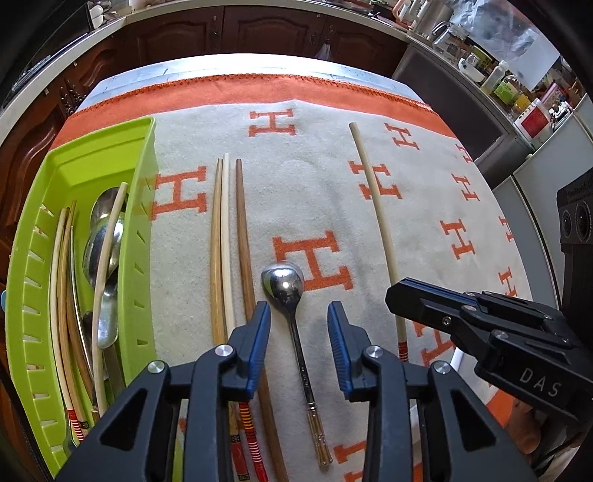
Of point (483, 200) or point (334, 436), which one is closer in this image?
point (334, 436)

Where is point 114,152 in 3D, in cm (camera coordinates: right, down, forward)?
(-14.5, -7.9, 12.7)

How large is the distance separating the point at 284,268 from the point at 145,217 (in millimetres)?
97

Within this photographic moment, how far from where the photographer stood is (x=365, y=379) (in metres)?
0.069

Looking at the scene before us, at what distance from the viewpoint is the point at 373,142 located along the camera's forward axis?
0.225 m

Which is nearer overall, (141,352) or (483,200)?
(141,352)

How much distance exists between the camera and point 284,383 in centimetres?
11.8

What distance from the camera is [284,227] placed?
15.8 cm

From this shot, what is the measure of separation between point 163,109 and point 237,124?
0.314 ft

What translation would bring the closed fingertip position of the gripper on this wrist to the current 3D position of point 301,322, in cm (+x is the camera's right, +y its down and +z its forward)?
(0.4, 0.8, 0.5)

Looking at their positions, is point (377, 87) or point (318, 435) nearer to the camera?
point (318, 435)

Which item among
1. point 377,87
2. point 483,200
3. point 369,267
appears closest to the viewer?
point 369,267

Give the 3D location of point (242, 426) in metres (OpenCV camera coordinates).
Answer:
(-0.031, 0.102, 0.101)

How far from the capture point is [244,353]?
7.8 cm

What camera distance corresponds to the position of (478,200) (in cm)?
24.6

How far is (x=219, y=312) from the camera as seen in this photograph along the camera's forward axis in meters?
0.125

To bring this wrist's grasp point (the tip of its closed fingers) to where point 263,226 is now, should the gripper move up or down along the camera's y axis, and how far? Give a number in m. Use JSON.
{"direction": "up", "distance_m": 0.052}

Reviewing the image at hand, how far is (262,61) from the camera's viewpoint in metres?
0.275

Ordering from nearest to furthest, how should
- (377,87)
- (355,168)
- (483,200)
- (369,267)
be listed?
(369,267), (355,168), (483,200), (377,87)

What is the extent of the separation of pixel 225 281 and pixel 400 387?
109 mm

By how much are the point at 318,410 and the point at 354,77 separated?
0.470m

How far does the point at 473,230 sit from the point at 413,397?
24.1cm

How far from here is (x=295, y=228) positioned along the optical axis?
0.159 m

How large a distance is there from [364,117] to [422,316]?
0.822 feet

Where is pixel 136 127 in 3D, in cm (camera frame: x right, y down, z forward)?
(-11.7, -9.1, 11.8)

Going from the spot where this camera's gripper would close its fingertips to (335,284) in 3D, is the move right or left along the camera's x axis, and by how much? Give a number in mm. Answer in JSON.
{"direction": "right", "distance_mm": 27}

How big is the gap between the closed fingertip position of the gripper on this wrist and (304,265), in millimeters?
33
